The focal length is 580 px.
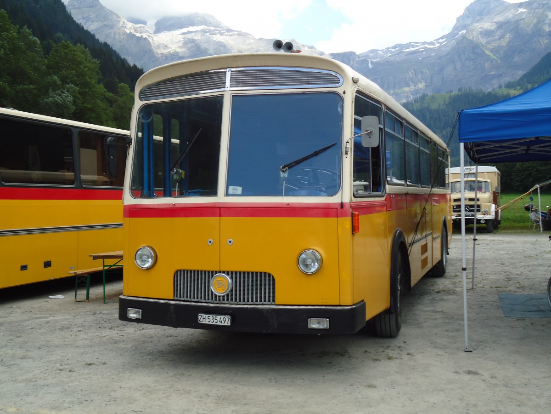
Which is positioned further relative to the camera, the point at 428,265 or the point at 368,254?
the point at 428,265

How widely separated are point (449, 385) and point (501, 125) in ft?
9.43

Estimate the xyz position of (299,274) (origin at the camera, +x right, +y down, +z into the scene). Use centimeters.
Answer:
(22, 62, 531)

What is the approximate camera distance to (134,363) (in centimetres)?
608

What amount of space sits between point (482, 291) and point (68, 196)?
7686 millimetres

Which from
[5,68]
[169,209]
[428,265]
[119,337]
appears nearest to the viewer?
[169,209]

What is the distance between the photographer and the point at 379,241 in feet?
20.4

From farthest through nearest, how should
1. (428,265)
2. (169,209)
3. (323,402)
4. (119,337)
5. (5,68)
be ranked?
(5,68), (428,265), (119,337), (169,209), (323,402)

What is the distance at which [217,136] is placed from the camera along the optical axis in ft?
18.4

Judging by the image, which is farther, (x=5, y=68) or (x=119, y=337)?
(x=5, y=68)

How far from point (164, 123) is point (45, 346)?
3.07 metres

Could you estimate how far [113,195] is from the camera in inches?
464

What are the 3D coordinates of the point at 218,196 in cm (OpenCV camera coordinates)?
(-54, -10, 552)

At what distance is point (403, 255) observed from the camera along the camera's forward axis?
24.3 feet

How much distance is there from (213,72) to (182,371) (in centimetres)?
299

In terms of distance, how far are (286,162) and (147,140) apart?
1.64 m

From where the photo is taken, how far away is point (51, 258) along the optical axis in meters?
10.3

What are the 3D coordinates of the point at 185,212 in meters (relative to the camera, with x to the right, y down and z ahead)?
(-0.88, 0.06, 5.64)

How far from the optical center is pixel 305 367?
5.86 meters

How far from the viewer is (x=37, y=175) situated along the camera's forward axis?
32.7ft

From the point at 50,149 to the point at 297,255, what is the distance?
21.8ft

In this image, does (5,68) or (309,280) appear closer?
(309,280)

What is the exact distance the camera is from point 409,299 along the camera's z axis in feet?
32.2
